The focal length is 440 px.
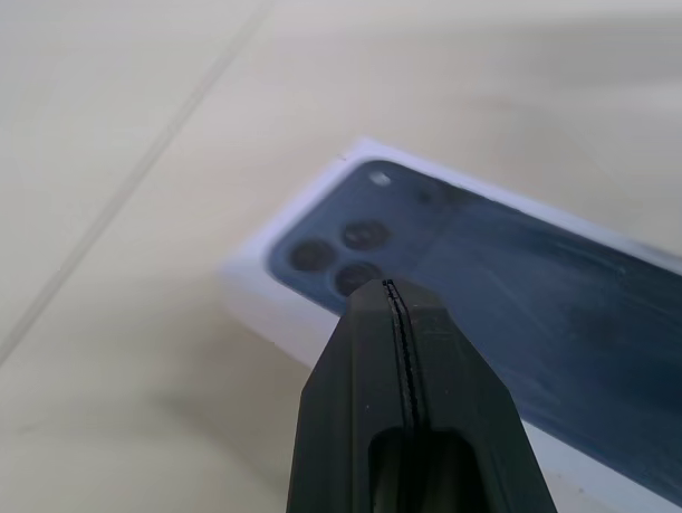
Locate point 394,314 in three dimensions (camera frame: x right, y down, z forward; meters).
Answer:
(0.009, 0.010, 0.076)

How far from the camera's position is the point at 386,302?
0.080 meters

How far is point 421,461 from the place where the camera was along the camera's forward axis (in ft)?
0.197

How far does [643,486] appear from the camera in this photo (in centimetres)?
8.8

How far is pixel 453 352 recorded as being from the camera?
0.067 m

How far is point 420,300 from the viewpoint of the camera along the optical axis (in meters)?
0.080

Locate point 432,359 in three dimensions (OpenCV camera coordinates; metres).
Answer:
(0.014, 0.015, 0.066)

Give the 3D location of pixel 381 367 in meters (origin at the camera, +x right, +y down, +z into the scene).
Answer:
(0.006, 0.016, 0.065)

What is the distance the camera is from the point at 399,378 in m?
0.064

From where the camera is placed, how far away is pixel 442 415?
0.191ft

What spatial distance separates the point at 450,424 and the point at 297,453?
0.81 inches

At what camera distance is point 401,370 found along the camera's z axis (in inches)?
2.55

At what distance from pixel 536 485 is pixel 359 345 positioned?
0.098ft

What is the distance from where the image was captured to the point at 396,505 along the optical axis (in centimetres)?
6.3
